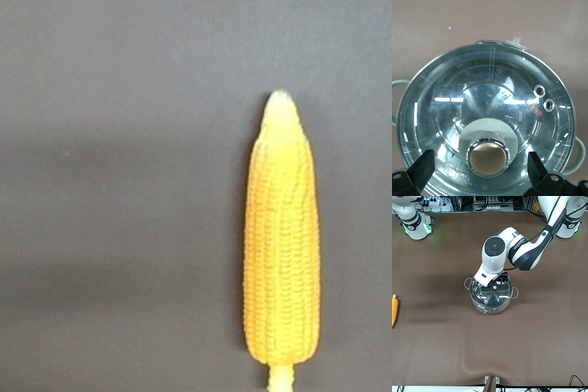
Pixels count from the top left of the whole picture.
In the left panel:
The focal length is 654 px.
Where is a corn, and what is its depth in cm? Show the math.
Position in the image: (283, 251)
Opposite edges: (243, 245), (320, 245)
Apparent size = 320 - 243 = 77 px
True size ≈ 4.9 cm
Distance from the camera = focal length · true size / apparent size = 654 · 4.9 / 77 = 41.6 cm
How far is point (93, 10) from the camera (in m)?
0.427
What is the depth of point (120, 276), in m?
0.460
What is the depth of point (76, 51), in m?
0.432
